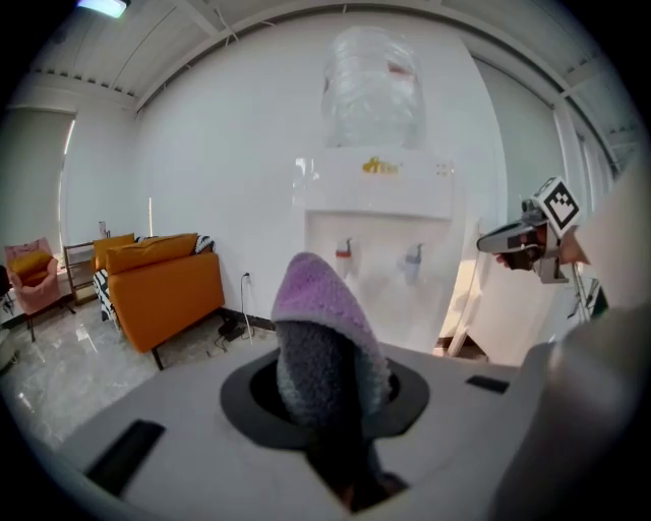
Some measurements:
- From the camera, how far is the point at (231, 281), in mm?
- The depth is 964 mm.
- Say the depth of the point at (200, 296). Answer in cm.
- 81 cm.
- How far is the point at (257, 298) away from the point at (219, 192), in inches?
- It comes to 29 in.
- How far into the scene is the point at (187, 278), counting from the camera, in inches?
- Roughly 28 in from the viewpoint.
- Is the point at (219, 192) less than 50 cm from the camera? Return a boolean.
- false
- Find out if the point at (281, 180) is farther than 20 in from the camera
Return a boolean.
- true
